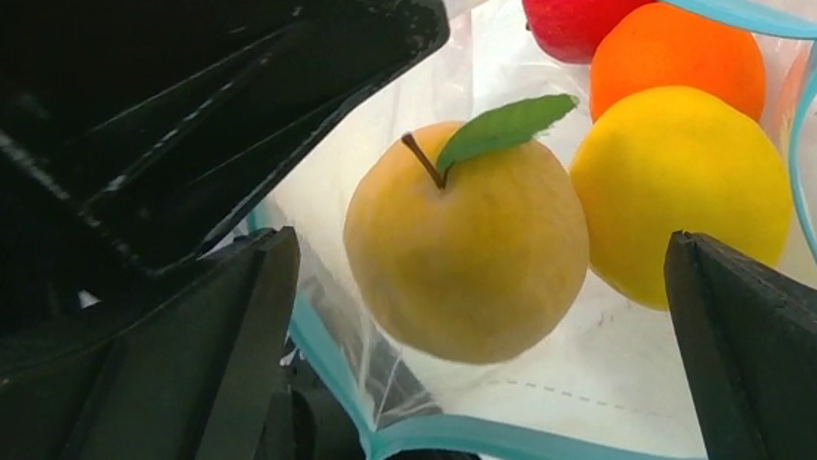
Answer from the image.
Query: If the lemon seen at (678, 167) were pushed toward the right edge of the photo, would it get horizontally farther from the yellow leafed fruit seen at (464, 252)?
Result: Yes
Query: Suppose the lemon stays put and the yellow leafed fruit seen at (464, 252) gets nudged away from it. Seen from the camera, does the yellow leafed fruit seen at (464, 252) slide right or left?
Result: Left
